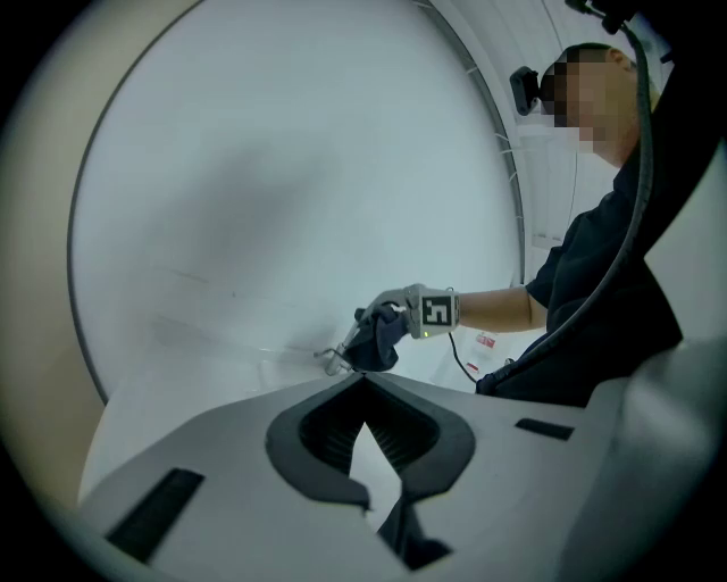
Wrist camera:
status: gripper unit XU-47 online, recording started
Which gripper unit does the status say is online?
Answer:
XU-47
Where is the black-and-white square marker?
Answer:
It's on the white device at the end of the person's forearm.
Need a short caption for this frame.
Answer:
Person working with a hand-held gripper
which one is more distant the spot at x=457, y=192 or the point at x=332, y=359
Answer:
spot at x=457, y=192
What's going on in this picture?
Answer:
Fisheye wrist view of a person in a dark shirt with a head-mounted camera, holding a dark item in a white device with a square black-and-white marker, against a pale background.
